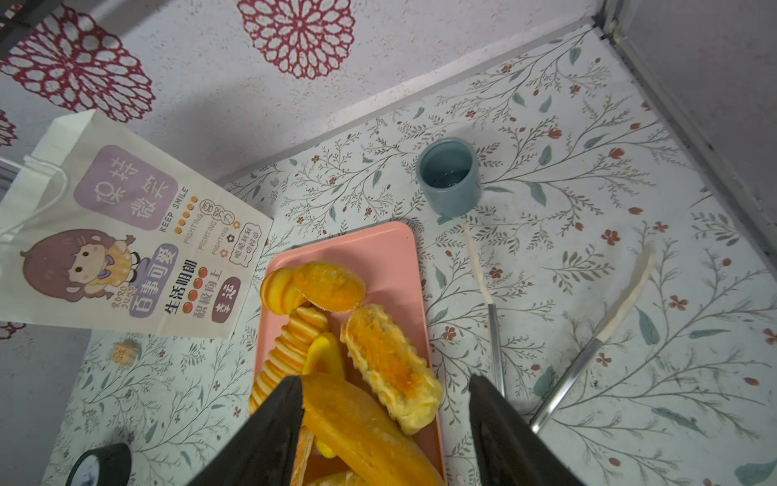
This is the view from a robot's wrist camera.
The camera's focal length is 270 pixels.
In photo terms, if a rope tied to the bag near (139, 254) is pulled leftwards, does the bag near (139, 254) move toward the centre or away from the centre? Away from the centre.
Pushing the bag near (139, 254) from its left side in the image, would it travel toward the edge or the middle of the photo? The middle.
